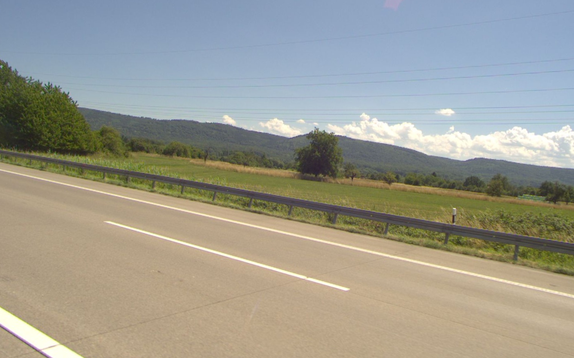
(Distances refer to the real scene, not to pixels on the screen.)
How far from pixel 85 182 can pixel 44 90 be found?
42752mm

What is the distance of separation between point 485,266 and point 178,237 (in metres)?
7.22

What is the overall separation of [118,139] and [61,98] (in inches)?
688

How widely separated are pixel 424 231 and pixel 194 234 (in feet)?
33.0

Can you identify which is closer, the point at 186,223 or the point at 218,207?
the point at 186,223

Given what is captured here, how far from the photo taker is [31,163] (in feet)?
86.7

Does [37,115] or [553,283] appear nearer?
[553,283]

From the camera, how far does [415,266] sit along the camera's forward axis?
8.39m

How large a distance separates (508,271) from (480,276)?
1.83 m

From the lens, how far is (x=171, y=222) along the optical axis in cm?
1034

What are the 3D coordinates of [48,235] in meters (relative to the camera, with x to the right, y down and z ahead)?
(-4.01, 0.92, 7.02)

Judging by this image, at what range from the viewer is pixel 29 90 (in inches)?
1957

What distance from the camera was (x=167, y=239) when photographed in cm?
791

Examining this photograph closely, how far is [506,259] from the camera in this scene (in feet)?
35.3

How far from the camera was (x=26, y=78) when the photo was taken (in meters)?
56.4

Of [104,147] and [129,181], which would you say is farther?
[104,147]

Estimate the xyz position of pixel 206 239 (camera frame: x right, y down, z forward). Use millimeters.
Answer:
(-1664, 1213, 8475)

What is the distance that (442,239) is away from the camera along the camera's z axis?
578 inches

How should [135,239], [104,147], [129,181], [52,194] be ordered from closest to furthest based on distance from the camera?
[135,239], [52,194], [129,181], [104,147]

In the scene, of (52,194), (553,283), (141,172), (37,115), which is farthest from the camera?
(37,115)

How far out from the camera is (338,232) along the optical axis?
1260 cm

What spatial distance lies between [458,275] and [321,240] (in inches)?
143

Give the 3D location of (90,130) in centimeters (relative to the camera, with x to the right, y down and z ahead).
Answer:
(-2954, -705, 6266)
